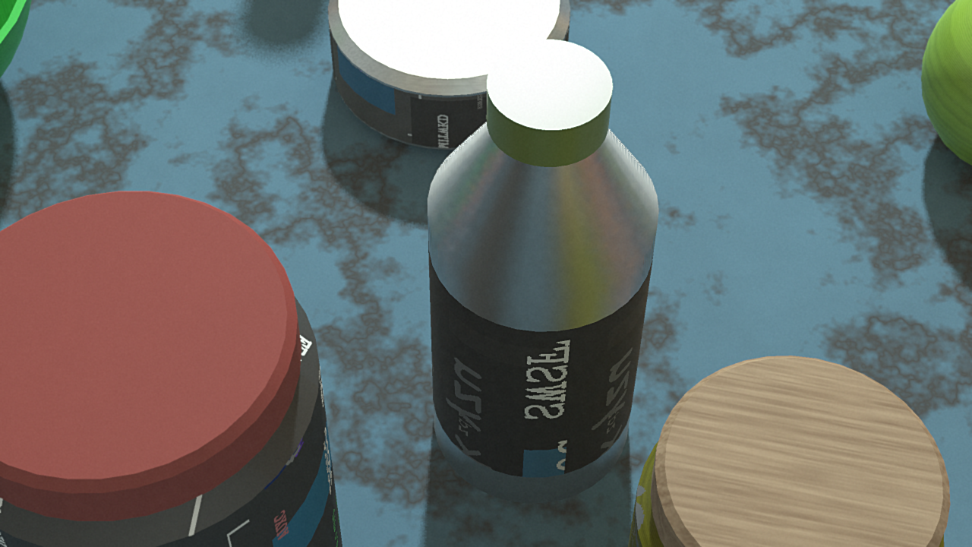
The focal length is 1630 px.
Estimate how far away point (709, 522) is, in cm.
34.9
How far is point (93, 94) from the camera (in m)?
0.59
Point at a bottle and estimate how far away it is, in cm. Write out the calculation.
Position in the image: (538, 280)
Edge pixels: (429, 271), (651, 271)
Span in pixels = 651 - 429 = 222 px
True span ≈ 5.8 cm
Distance = focal length * true span / span in pixels = 1630 * 5.8 / 222 = 42.6 cm
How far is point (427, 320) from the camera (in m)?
0.53
